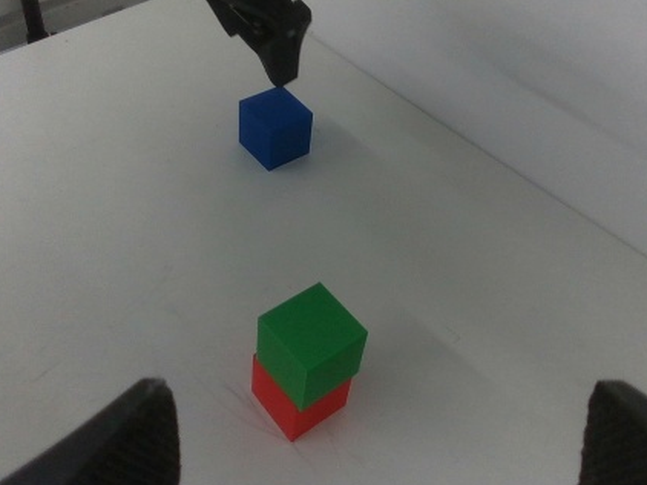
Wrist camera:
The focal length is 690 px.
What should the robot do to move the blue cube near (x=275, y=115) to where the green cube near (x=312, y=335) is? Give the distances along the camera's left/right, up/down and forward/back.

4.2 cm right, then 17.4 cm down, then 21.1 cm back.

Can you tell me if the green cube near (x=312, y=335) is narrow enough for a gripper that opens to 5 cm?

No.

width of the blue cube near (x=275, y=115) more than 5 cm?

Yes.

